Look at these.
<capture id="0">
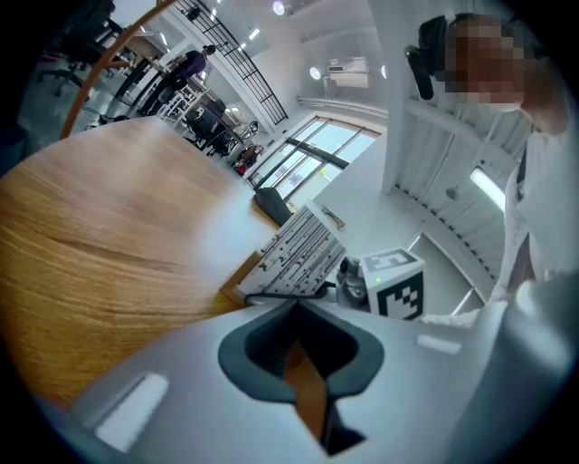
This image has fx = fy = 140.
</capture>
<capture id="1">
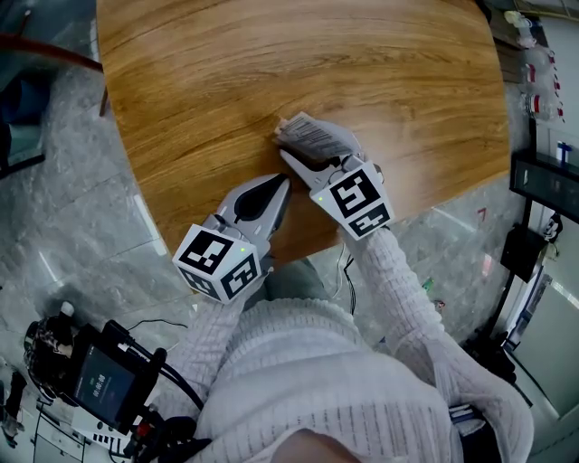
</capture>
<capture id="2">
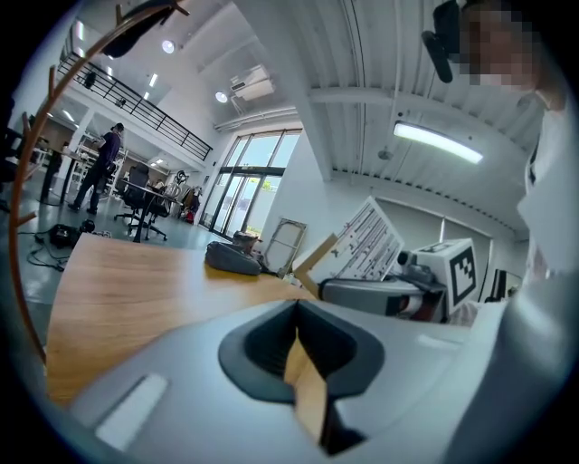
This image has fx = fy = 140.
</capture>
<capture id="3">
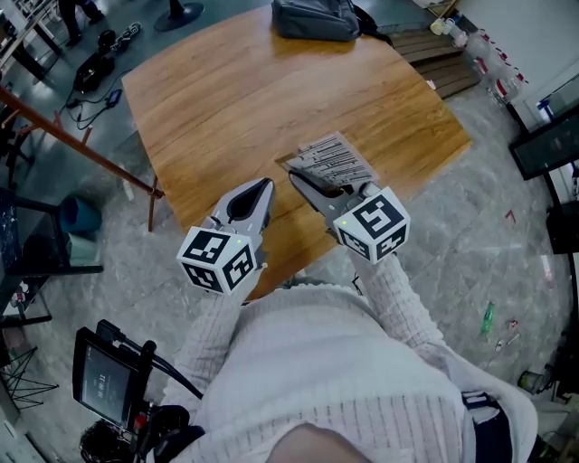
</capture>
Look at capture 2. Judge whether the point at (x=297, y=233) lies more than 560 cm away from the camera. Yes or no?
No

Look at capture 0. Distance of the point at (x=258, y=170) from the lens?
Somewhere near 514 cm.

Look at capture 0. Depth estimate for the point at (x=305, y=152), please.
About 436 cm.

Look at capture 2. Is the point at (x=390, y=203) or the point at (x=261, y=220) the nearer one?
the point at (x=390, y=203)

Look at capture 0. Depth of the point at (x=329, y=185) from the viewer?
334 cm.

